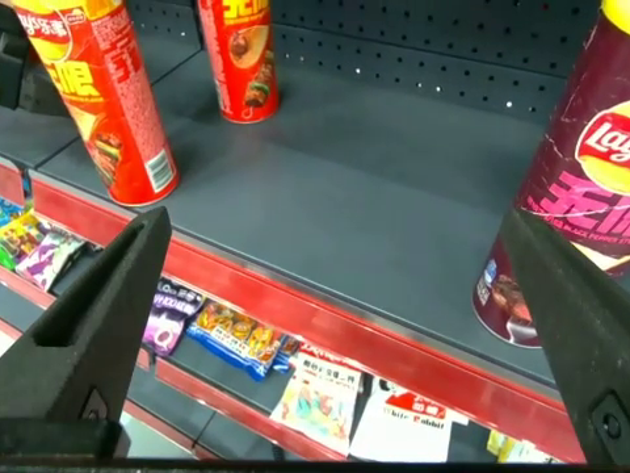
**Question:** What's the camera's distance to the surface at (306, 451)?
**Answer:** Looks like 651 mm.

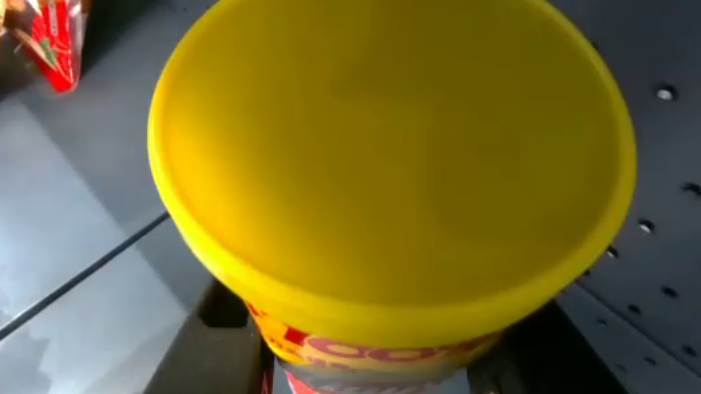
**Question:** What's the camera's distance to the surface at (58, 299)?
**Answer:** Looks like 258 mm.

